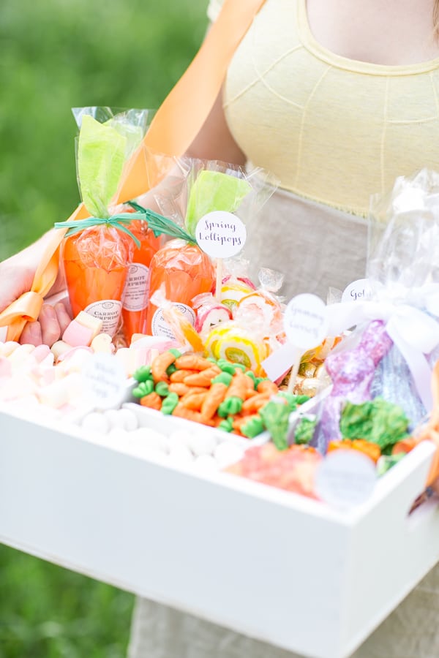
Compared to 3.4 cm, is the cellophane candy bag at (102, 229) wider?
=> yes
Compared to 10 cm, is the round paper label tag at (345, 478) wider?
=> no
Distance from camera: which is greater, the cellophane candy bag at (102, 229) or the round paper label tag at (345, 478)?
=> The cellophane candy bag, it's more distant.
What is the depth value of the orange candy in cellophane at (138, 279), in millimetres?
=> Depth: 1569 mm.
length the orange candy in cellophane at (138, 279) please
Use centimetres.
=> About 13.3 cm, I think.
